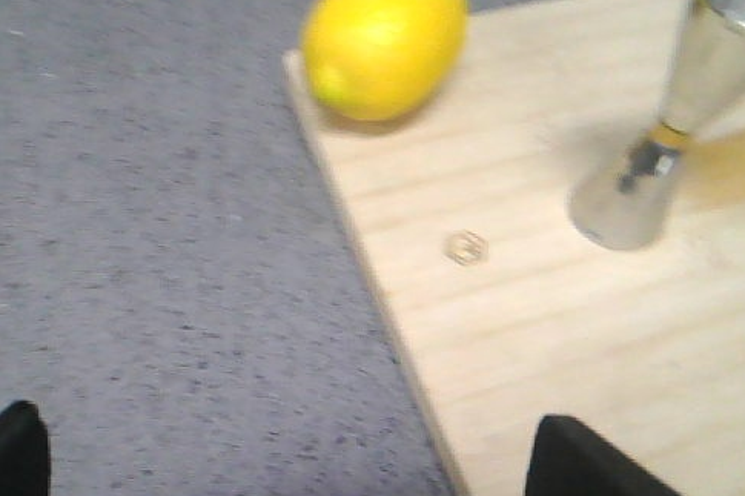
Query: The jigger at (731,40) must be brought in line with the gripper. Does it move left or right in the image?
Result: left
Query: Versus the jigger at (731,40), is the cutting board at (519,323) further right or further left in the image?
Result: left
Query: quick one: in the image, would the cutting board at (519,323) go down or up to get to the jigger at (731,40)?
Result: up
